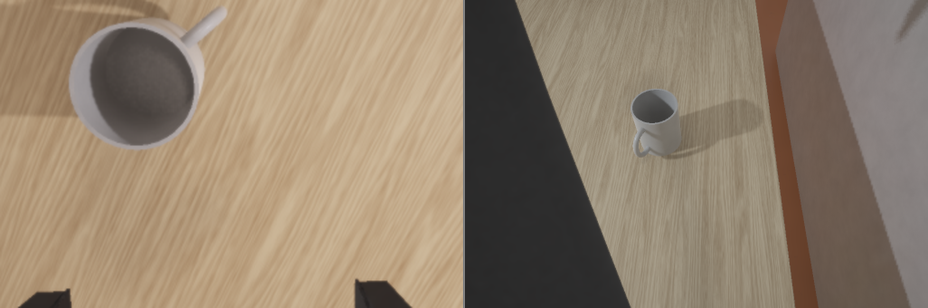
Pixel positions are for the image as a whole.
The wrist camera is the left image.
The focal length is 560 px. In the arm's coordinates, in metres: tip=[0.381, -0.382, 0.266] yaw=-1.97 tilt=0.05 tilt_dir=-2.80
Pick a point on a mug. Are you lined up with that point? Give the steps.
Mug: pixel (141, 80)
Going straight down, the gripper lands at: (222, 86)
Gap right in the picture ~ -0.067 m
Gap up in the picture ~ 0.009 m
Picture right, in the arm's axes = (cos(yaw), sin(yaw)) = (cos(-1.97), sin(-1.97)) = (-0.389, -0.921)
Picture up, in the arm's axes = (-sin(yaw), cos(yaw)) = (0.921, -0.389)
Move = gap right * picture right + gap up * picture up = -0.067 * (-0.389, -0.921) + 0.009 * (0.921, -0.389) = (0.034, 0.058) m
Goal = tip + move = (0.381, -0.382) + (0.034, 0.058) = (0.415, -0.324) m
Length of the move = sqrt(0.034**2 + 0.058**2) = 0.067 m
Lined up (within 0.02 m)? 0.067 >= 0.02, so no
